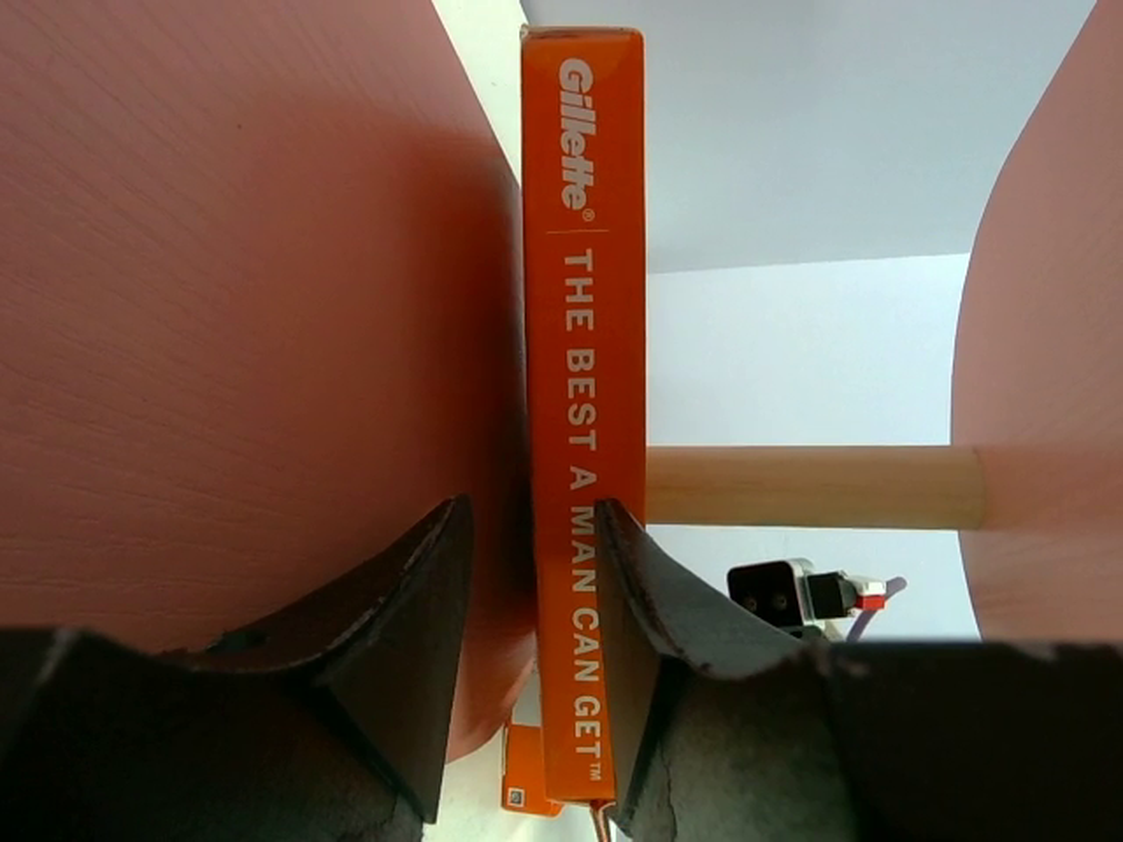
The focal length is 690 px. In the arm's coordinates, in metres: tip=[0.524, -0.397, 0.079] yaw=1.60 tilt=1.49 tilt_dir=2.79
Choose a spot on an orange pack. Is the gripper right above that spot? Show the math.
Orange pack: pixel (583, 74)
Going straight down, the gripper lands at: (534, 508)
Offset right in the image ~ -0.035 m (measured in the arm's xy plane; from this camera angle, the point appears right of the landing spot)
Offset up in the image ~ 0.080 m
Image right, in the arm's axes = (cos(yaw), sin(yaw)) = (cos(1.60), sin(1.60)) = (-0.029, 1.000)
Image up, in the arm's axes = (-sin(yaw), cos(yaw)) = (-1.000, -0.029)
Move = offset right * image right + offset up * image up = -0.035 * (-0.029, 1.000) + 0.080 * (-1.000, -0.029) = (-0.079, -0.037) m
Goal = tip + move = (0.524, -0.397) + (-0.079, -0.037) = (0.445, -0.434) m
Length of the move = sqrt((-0.079)**2 + (-0.037)**2) = 0.087 m
Lined up (within 0.02 m)? 0.087 >= 0.02, so no
